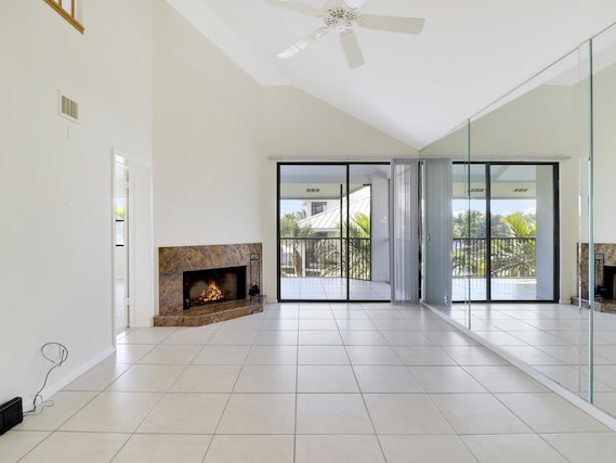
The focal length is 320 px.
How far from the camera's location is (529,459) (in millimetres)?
1842

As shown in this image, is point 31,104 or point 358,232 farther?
point 358,232

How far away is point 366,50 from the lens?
10.8ft

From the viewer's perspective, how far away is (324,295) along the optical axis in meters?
6.09

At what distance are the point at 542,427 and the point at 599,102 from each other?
7.32 ft

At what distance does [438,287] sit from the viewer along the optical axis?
504cm

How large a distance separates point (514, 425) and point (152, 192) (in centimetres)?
427

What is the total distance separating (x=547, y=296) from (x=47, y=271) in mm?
4302

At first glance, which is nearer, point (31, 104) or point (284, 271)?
point (31, 104)

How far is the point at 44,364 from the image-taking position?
243cm

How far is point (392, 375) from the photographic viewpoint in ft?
9.42

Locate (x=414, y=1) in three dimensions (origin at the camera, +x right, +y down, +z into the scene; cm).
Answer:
(81, -176, 250)

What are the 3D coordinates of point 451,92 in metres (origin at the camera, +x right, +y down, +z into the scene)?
(1.53, -1.48, 3.48)

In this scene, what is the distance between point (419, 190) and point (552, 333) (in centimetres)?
305

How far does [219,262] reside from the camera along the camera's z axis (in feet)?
15.5

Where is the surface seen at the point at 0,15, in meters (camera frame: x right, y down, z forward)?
(-1.98, -1.39, 2.05)

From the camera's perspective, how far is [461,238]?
4309 mm

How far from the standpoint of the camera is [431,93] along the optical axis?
3.63 meters

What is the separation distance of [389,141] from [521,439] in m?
4.48

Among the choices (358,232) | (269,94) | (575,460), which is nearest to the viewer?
(575,460)

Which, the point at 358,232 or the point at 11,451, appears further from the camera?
the point at 358,232

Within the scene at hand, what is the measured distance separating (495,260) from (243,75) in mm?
4432

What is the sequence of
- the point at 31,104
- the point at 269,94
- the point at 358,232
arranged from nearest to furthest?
1. the point at 31,104
2. the point at 269,94
3. the point at 358,232
